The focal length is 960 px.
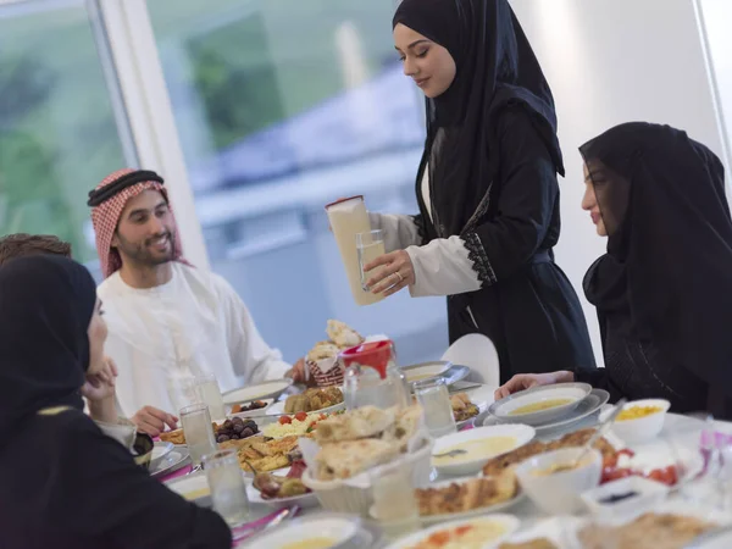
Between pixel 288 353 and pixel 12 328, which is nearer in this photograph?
pixel 12 328

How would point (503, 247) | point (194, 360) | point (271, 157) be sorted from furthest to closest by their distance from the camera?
1. point (271, 157)
2. point (194, 360)
3. point (503, 247)

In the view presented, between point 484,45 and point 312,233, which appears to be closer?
point 484,45

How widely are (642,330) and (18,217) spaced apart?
419 centimetres

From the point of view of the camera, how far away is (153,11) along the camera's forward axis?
5523 millimetres

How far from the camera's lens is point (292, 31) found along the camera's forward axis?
5734 millimetres

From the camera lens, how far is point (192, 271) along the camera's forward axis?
4254 millimetres

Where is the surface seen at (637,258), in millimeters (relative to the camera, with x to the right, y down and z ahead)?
(592, -36, 2086)

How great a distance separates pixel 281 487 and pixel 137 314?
2.32m

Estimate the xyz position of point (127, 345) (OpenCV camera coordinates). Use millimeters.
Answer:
(-996, 298, 3994)

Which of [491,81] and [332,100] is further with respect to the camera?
[332,100]

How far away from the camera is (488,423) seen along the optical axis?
217 cm

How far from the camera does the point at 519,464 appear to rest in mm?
1621

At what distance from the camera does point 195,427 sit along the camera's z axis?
2408mm

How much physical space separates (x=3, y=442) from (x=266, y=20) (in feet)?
14.5

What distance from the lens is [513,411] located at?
218cm

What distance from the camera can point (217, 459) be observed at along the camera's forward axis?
1.86 metres

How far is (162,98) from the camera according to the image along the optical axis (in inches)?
216

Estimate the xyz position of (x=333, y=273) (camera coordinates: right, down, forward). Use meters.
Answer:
(-0.20, 0.00, 5.91)

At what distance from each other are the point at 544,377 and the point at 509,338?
24.7 inches

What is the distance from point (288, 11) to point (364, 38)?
0.50m

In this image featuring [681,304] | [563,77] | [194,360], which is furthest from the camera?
[563,77]

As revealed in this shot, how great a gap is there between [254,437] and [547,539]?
4.43 feet
